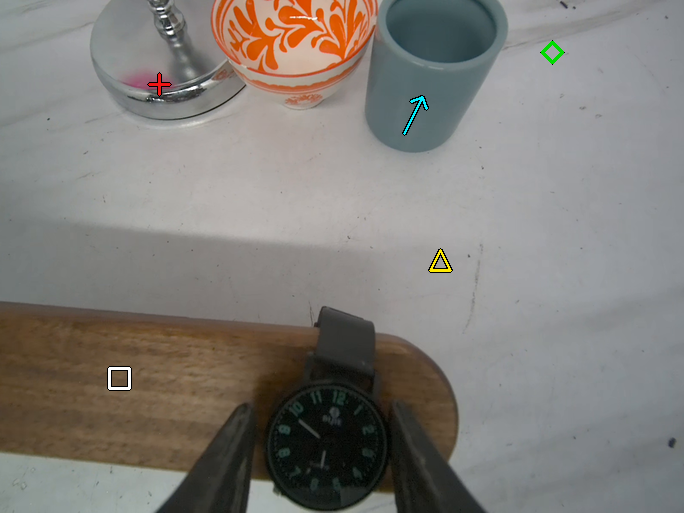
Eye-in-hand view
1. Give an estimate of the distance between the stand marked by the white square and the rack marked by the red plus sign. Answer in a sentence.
I get 0.222m.
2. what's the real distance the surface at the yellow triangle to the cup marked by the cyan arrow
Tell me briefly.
approx 0.100m
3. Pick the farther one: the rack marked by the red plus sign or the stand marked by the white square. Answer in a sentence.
It's the rack.
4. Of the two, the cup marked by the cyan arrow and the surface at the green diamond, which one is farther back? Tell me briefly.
The surface at the green diamond, by depth.
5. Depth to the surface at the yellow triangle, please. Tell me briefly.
0.209m or so.
